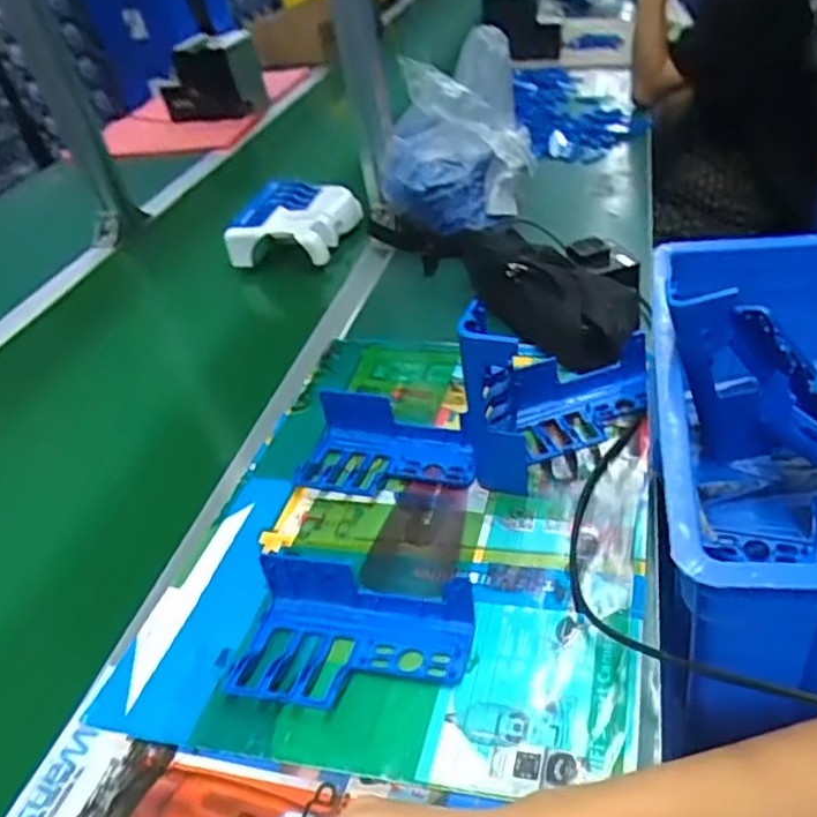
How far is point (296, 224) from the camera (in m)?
0.977
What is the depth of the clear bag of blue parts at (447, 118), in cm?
92.2
